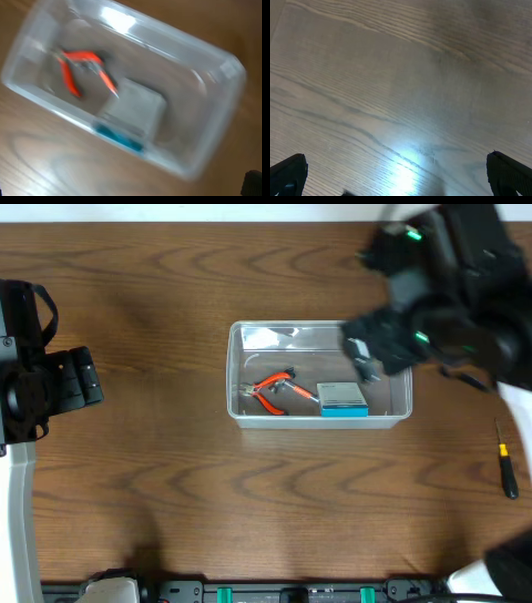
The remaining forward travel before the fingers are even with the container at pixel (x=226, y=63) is 29.7 cm.
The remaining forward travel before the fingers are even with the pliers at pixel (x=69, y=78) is 37.4 cm.
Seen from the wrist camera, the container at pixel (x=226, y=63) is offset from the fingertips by 16.1 cm to the right.
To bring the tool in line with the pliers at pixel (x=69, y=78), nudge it left.
